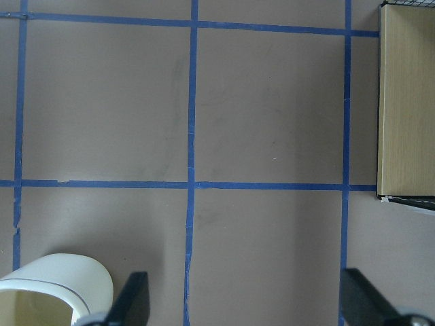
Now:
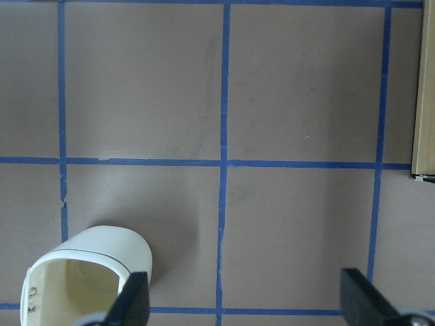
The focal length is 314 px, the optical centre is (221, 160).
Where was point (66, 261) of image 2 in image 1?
[17, 292]
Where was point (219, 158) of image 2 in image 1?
[186, 180]
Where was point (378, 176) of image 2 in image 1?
[346, 197]
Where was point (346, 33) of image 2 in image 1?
[309, 59]
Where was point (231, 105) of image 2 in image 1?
[198, 126]
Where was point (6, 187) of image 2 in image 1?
out of view
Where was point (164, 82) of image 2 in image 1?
[130, 102]
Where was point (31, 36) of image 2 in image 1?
out of view
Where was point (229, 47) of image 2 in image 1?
[196, 69]
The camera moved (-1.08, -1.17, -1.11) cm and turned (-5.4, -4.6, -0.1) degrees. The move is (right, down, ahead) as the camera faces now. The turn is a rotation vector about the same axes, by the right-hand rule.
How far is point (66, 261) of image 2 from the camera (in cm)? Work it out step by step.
Same point in image 1: (17, 292)
Lens distortion: small
With the camera's turn undone = (17, 292) rotated by (5.4, 4.6, 0.1) degrees = (57, 253)
Disparity in x = 57 - 66 = -9 px, too small to triangulate
Depth ~ 47.0 cm
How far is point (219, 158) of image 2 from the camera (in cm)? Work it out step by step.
Same point in image 1: (186, 180)
Lens distortion: small
With the camera's turn undone = (186, 180) rotated by (5.4, 4.6, 0.1) degrees = (211, 150)
Disparity in x = 211 - 219 = -8 px, too small to triangulate
Depth ~ 47.7 cm
